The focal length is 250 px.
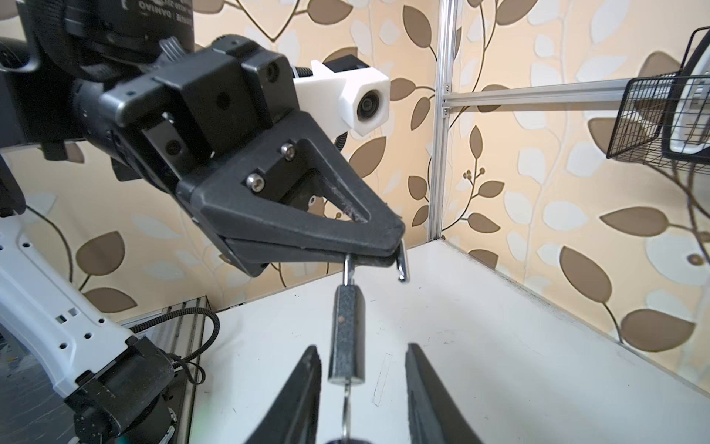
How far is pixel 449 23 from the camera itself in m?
0.682

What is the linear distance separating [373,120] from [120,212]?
0.610 meters

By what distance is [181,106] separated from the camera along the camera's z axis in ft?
0.306

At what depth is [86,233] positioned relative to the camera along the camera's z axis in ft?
1.627

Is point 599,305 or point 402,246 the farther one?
point 599,305

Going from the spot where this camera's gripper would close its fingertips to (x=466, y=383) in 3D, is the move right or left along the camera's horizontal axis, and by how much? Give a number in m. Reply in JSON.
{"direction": "right", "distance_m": 0.169}

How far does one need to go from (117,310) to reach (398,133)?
80.8cm

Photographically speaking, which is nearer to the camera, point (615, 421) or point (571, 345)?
point (615, 421)

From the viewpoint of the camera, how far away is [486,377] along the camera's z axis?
0.418 meters

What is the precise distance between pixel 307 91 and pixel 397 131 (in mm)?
628

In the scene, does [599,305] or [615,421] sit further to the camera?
[599,305]

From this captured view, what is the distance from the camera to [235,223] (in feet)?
0.323

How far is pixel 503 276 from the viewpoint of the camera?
655mm

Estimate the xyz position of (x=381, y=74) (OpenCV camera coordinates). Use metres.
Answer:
(0.011, -0.088, 0.165)

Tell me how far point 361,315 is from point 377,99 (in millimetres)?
135

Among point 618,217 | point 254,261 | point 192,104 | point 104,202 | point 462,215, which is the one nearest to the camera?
point 192,104

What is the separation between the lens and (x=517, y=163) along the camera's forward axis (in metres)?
0.604

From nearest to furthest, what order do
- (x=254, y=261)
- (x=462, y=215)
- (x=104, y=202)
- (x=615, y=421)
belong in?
(x=254, y=261), (x=615, y=421), (x=104, y=202), (x=462, y=215)

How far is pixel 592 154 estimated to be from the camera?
0.472m

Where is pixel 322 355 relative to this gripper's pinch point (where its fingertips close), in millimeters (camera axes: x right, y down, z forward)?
(-77, 195, 374)

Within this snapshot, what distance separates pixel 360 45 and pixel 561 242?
2.097 feet

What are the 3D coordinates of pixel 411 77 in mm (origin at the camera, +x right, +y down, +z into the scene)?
(134, -368, 709)

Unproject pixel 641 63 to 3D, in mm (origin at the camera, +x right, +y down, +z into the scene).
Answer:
(442, -229, 395)

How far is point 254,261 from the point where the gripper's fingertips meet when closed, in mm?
66

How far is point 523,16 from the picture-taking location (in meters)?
0.539

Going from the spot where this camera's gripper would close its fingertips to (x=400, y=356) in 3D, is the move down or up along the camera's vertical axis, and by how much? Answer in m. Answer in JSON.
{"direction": "down", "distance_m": 0.192}

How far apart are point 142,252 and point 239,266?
593 mm
